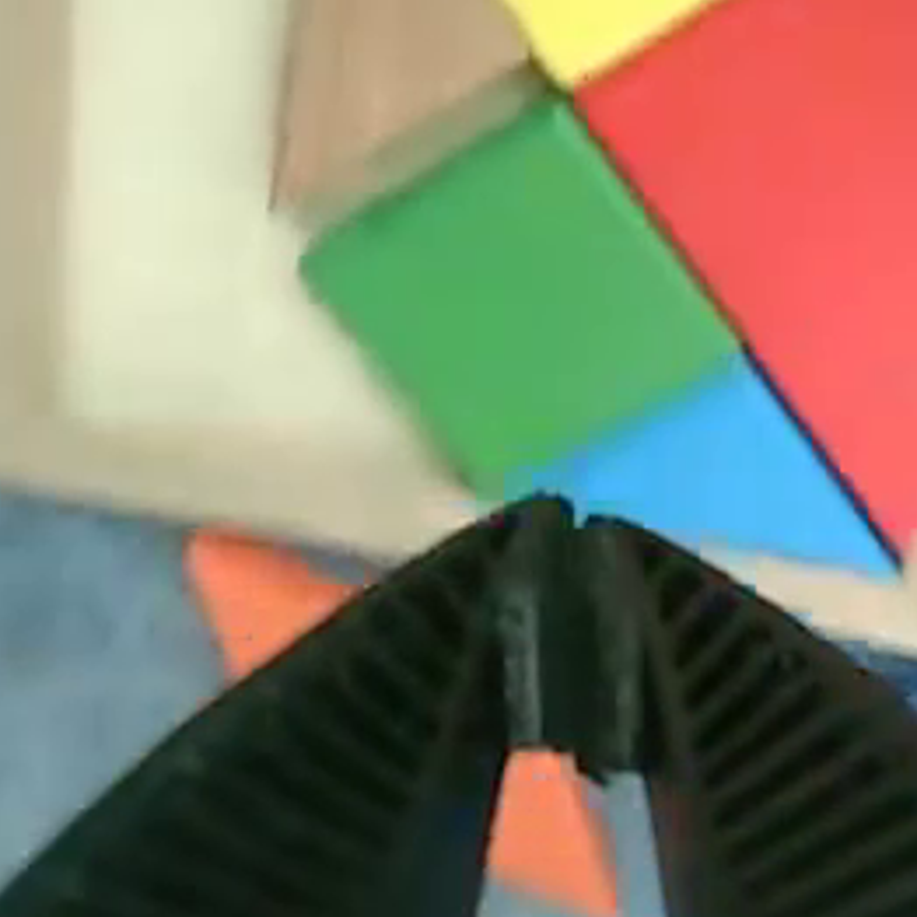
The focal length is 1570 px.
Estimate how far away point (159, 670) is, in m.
0.201
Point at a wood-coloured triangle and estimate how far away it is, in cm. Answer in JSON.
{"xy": [379, 40], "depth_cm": 16.0}
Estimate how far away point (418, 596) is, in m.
0.108
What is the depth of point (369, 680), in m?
0.101
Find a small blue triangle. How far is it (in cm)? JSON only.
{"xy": [715, 456], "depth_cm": 17.7}
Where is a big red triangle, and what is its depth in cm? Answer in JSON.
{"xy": [890, 127], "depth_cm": 16.1}
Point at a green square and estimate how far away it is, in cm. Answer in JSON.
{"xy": [519, 288], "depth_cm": 16.8}
